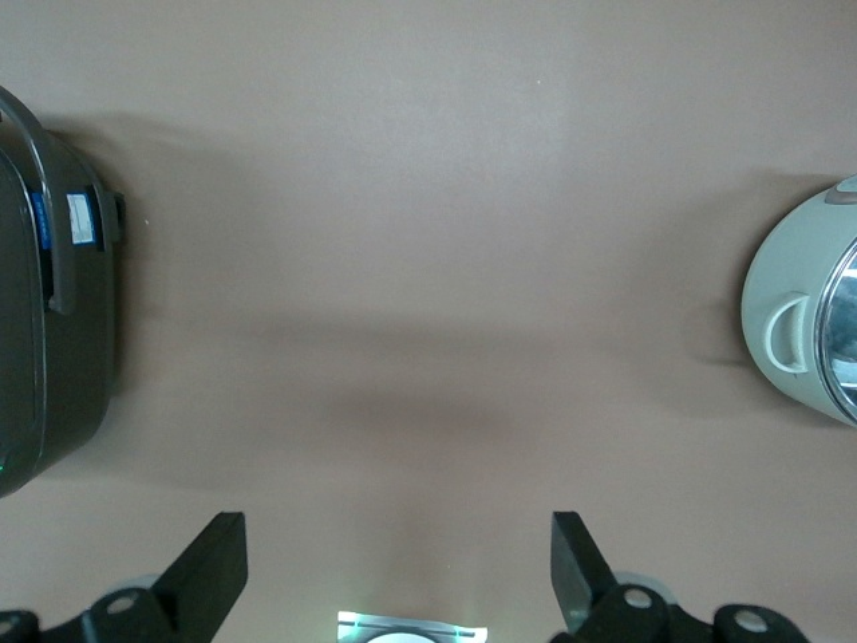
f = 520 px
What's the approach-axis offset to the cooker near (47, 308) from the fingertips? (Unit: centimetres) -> 27.2 cm
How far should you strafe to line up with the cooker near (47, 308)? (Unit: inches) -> left 12.3 in
